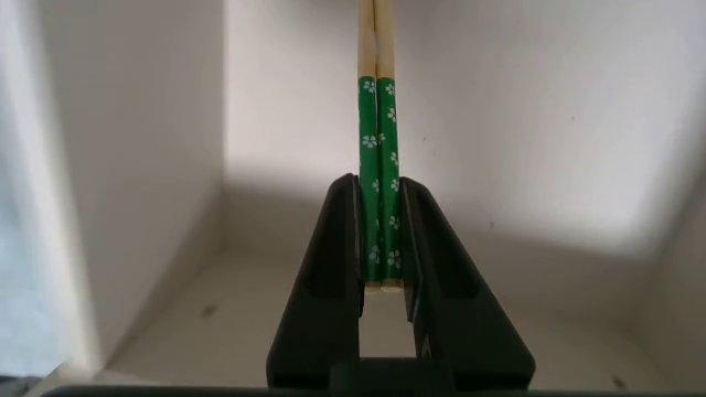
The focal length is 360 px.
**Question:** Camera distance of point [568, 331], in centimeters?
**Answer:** 26.2 centimeters.

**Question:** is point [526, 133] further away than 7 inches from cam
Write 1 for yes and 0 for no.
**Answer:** 1

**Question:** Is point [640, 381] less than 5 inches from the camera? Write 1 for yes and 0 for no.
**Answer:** 0

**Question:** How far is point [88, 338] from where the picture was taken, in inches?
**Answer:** Its depth is about 6.9 inches.

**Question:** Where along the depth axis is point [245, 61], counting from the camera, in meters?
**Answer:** It's 0.247 meters away.

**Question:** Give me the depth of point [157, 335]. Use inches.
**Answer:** I'd say 8.2 inches.

